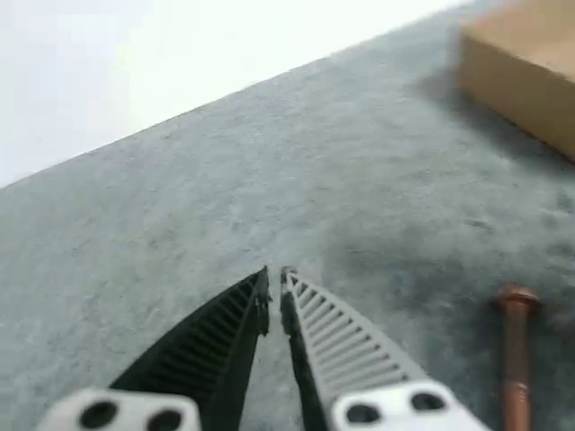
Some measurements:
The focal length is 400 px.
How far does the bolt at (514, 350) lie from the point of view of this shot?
6.9 inches.
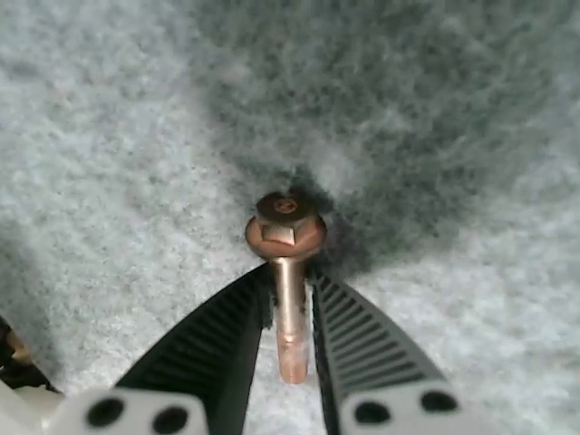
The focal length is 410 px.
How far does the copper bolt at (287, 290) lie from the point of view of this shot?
4.5 inches.
